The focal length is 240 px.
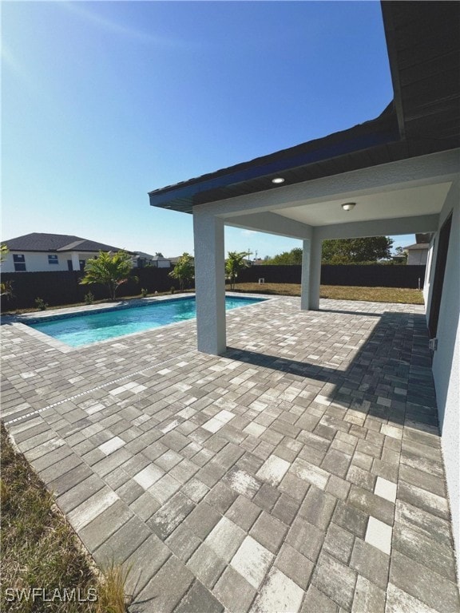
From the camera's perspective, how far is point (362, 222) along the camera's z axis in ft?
29.0

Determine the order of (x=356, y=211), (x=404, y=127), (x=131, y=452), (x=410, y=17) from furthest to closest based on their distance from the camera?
(x=356, y=211) → (x=131, y=452) → (x=404, y=127) → (x=410, y=17)

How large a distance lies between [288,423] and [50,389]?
3977 mm

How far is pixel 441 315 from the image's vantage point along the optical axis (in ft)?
13.4

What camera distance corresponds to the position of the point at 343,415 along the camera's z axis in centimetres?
331

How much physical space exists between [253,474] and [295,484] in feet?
1.32

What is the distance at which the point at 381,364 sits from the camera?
4906 mm

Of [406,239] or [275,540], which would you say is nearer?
[275,540]

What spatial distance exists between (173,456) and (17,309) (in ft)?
46.3

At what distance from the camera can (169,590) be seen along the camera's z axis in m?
1.55

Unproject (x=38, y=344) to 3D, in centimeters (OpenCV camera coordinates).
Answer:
(-530, 105, 675)

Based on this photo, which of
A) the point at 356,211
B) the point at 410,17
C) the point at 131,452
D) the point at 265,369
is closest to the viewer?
the point at 410,17

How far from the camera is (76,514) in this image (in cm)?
206

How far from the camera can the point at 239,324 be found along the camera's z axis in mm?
8367

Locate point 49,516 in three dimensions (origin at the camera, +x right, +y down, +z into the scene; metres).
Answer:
(-1.52, 1.77, 2.05)

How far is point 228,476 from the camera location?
2.37 m

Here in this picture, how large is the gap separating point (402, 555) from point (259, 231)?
20.3ft

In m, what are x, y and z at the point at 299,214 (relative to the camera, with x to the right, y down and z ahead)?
(2.06, -2.75, 7.24)

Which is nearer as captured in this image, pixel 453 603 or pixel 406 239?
pixel 453 603

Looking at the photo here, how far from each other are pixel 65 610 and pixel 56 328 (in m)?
10.9

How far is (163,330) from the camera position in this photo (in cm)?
772

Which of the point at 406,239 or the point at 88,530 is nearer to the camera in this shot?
the point at 88,530

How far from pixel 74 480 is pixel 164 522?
1.09m
